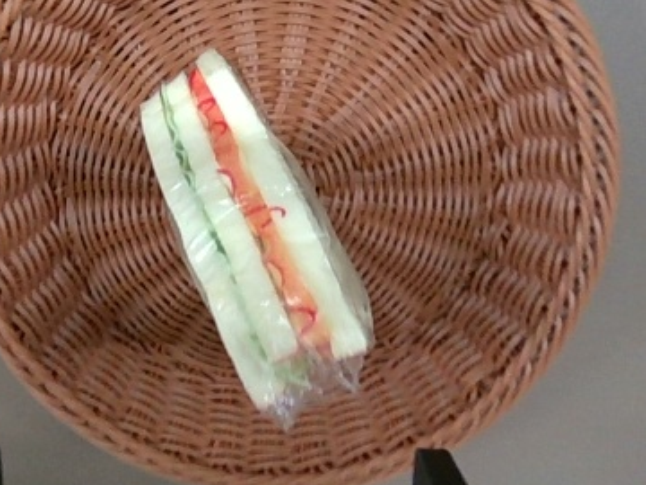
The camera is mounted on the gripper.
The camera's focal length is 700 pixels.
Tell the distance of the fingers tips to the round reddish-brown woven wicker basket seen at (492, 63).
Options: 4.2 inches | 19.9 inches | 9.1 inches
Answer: 9.1 inches
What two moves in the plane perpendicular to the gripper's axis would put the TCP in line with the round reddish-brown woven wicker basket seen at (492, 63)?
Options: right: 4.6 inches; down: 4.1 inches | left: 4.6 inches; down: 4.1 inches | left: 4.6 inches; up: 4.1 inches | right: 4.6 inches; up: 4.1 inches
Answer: right: 4.6 inches; up: 4.1 inches
